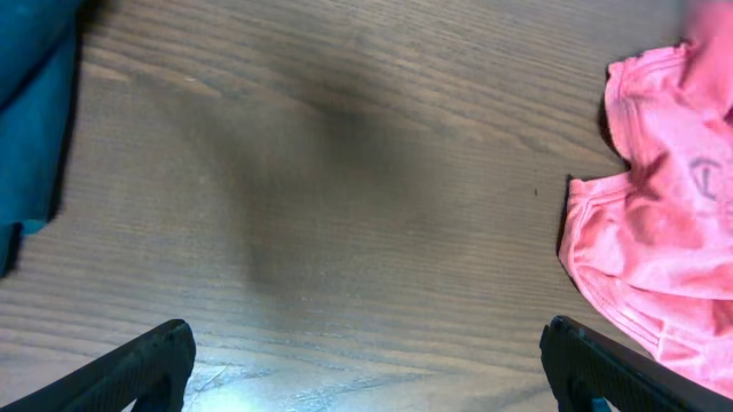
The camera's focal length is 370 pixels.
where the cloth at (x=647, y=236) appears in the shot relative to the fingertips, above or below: Above.
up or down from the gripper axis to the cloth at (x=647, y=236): Down.
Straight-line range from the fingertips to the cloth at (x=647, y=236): 12.7 in.
